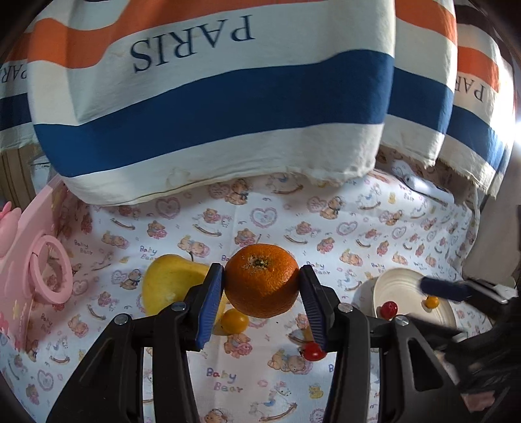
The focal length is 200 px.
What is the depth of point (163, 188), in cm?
18.5
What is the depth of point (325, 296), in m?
0.085
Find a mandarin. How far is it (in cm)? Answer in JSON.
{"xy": [261, 273], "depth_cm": 10.8}
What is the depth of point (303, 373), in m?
0.161
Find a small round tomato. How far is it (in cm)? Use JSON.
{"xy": [234, 322], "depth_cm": 18.8}
